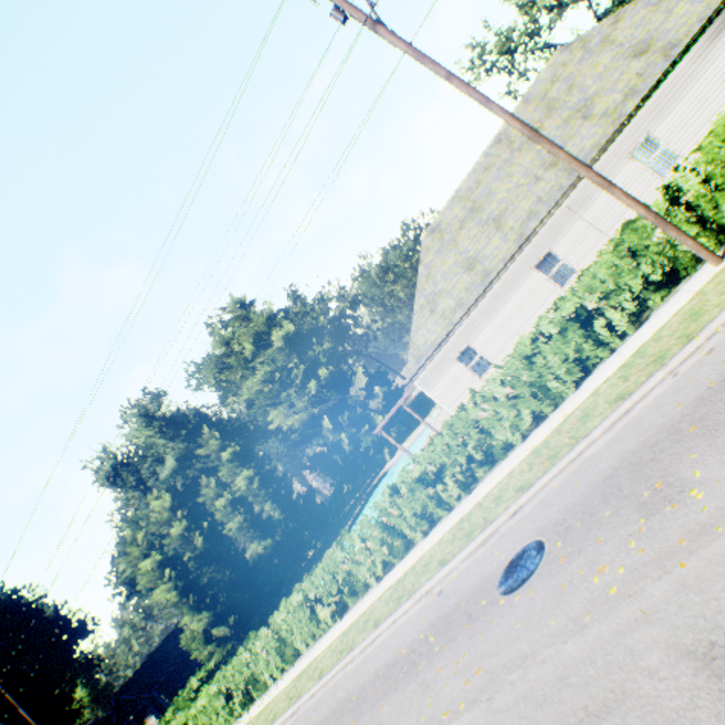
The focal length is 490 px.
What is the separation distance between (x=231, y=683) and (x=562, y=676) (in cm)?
1743

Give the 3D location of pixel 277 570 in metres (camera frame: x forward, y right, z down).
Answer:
(41.89, -7.60, 18.26)

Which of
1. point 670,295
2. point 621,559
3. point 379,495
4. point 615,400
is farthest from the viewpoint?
point 379,495

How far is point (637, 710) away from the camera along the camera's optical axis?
4364 mm

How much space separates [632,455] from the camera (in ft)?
25.7

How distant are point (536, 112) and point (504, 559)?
21089 millimetres

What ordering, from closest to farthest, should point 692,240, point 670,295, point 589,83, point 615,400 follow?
point 615,400 → point 692,240 → point 670,295 → point 589,83

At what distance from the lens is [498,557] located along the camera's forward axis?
9272mm

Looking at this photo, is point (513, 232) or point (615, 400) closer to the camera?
point (615, 400)

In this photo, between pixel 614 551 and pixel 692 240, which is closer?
pixel 614 551

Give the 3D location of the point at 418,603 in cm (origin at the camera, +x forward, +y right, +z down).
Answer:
(1114, 126, 554)

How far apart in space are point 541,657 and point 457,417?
7767 mm

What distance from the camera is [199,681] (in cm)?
3195

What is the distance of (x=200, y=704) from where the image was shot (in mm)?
19260

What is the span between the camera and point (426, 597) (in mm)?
11013

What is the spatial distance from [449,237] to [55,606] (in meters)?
51.6

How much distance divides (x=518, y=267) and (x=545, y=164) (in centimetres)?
446

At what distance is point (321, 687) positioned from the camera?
12797 mm

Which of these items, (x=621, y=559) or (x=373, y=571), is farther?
(x=373, y=571)

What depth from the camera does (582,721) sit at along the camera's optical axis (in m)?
4.77

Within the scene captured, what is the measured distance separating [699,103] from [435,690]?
68.0 ft

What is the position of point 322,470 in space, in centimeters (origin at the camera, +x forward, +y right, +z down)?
(5446, -462, 1226)

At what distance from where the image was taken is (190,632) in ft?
111
